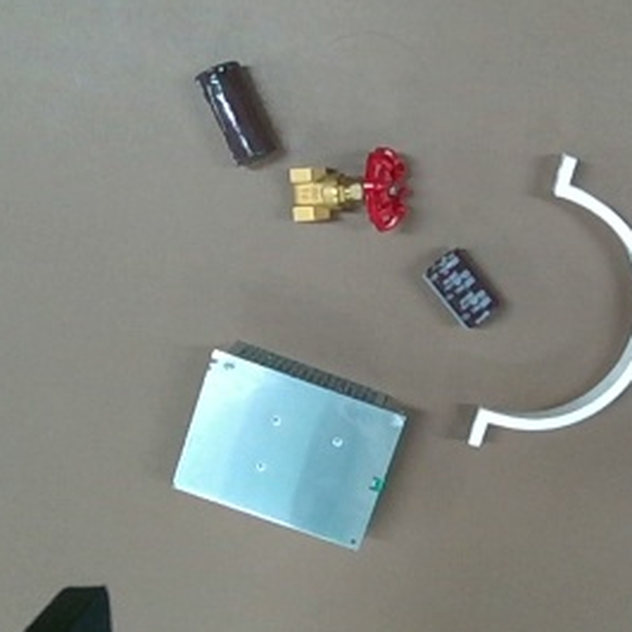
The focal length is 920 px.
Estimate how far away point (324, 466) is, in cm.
59.5
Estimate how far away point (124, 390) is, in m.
0.628
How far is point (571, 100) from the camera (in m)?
0.592
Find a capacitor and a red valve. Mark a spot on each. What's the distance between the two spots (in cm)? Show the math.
Capacitor: at (236, 112), depth: about 57.3 cm
Red valve: at (357, 188), depth: about 57.9 cm
Offset across the image: about 8.8 cm
Depth offset = 57.9 - 57.3 = 0.6 cm
Total distance = sqrt(offset across the image^2 + depth offset^2) = sqrt(8.8^2 + 0.6^2) = 8.8 cm
